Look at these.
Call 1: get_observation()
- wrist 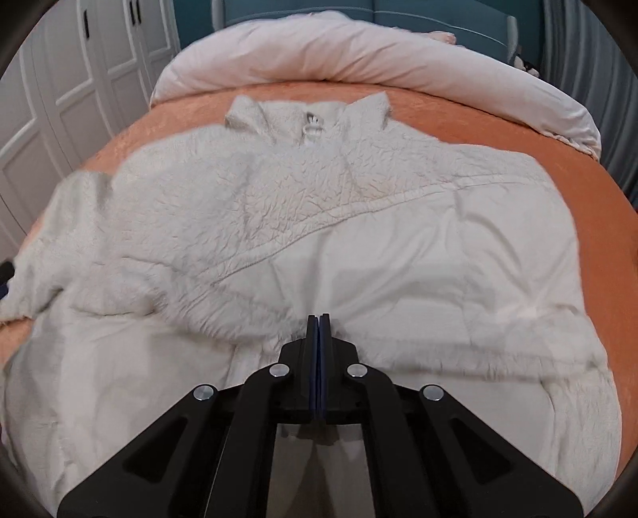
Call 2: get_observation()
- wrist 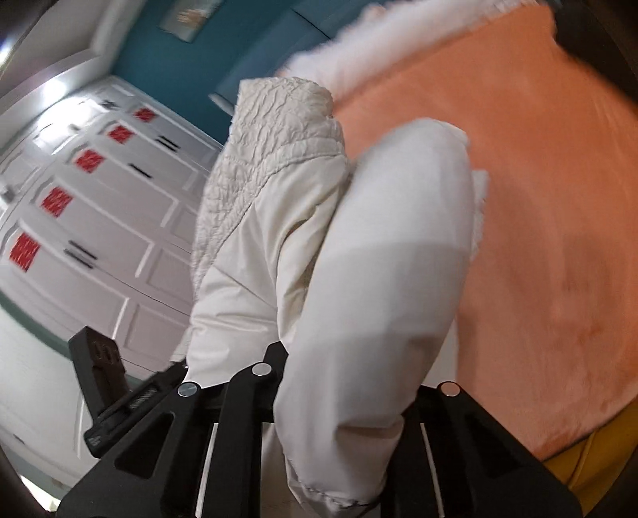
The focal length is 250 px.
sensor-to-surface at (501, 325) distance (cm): 14.9
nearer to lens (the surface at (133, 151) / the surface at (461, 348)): surface at (461, 348)
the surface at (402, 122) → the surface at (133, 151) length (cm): 193.0
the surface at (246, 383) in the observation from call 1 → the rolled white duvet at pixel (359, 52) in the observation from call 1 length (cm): 67.5
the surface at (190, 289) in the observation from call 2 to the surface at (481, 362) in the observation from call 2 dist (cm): 157.9
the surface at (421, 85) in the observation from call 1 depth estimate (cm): 45.7
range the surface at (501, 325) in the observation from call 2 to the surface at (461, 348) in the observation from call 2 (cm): 3.8
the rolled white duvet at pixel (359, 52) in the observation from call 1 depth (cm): 43.9
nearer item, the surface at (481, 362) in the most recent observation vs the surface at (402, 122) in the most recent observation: surface at (481, 362) in the most recent observation
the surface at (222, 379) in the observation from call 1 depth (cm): 9.3
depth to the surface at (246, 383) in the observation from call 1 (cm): 6.6
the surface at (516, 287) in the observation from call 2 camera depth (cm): 15.2
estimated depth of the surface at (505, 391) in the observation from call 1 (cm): 7.2
